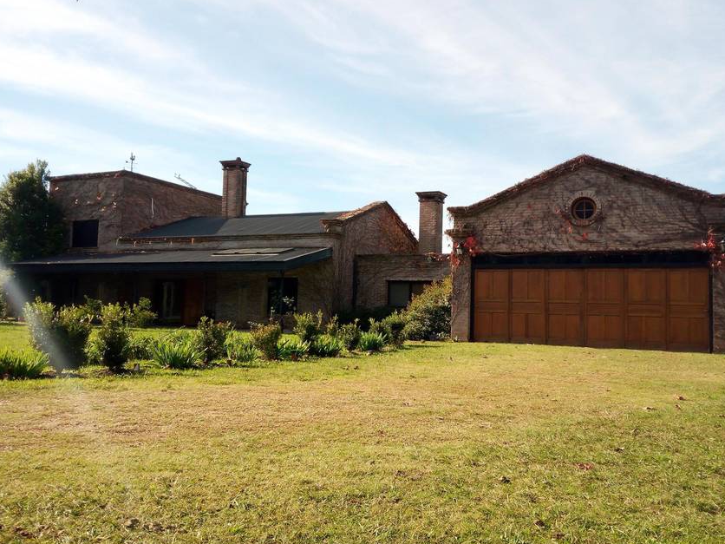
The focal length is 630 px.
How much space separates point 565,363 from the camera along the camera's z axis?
12553 millimetres

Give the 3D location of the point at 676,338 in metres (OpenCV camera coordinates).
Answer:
(8.49, 1.81, 16.76)

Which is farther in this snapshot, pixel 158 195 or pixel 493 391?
pixel 158 195

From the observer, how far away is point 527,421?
6.37 metres

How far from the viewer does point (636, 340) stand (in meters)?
17.2

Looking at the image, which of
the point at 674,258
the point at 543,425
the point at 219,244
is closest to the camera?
the point at 543,425

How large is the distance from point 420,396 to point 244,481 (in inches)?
157

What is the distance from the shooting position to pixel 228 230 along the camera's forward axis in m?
28.1

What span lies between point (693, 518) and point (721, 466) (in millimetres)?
1287

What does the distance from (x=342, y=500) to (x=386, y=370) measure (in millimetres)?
7106

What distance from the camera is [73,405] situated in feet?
22.4

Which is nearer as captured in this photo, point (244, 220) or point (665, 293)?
point (665, 293)

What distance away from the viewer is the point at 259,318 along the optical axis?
24.9 m

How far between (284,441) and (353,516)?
175 centimetres

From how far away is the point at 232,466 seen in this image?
14.9 ft

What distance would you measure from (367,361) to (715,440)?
7.50m

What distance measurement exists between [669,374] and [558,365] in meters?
2.03

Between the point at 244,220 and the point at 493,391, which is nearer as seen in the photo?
the point at 493,391

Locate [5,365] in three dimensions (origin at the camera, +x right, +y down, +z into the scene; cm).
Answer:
(-491, 129, 872)

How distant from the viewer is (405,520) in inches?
144

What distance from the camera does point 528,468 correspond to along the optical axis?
4665 millimetres

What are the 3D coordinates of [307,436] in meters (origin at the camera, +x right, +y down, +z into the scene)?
(-0.48, 1.45, 5.51)

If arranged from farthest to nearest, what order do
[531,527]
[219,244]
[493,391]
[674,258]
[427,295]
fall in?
1. [219,244]
2. [427,295]
3. [674,258]
4. [493,391]
5. [531,527]
